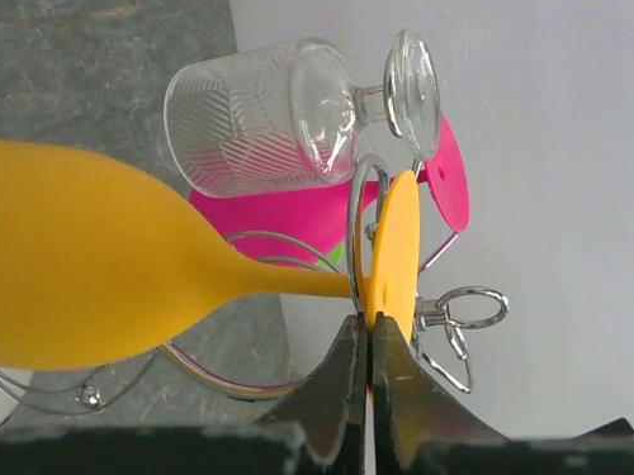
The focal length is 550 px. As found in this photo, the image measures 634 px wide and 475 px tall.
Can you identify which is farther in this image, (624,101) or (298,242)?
(624,101)

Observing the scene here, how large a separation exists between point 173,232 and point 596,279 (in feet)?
2.386

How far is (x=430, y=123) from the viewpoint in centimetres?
25.1

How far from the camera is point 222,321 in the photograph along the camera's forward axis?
2.320ft

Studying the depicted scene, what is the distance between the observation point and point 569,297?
2.515 feet

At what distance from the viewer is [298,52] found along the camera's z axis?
245mm

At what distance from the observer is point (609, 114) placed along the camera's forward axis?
2.311ft

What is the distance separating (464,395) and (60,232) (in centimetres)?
79.3

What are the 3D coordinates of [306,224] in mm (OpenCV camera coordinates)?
(-6, -8, 342)

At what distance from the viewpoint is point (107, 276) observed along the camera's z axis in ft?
0.553

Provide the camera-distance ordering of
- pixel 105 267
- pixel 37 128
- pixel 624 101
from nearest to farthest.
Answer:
pixel 105 267, pixel 37 128, pixel 624 101

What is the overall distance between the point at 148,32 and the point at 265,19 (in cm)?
25.9

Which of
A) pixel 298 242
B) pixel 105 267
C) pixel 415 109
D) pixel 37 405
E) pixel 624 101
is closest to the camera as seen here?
pixel 105 267

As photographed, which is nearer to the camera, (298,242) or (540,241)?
(298,242)

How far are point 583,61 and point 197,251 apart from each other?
70.0 cm

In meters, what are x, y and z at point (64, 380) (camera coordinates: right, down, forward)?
(-0.209, 0.120, 0.478)

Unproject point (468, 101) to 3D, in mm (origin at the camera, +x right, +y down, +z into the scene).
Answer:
(216, -193, 769)

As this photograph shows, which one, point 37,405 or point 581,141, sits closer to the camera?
point 37,405

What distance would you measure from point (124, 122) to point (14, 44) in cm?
12.6

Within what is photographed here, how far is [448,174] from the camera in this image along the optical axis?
0.325 meters

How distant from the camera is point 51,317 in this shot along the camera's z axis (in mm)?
169

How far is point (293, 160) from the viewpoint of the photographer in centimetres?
25.1

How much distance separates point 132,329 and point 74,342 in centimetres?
1.7
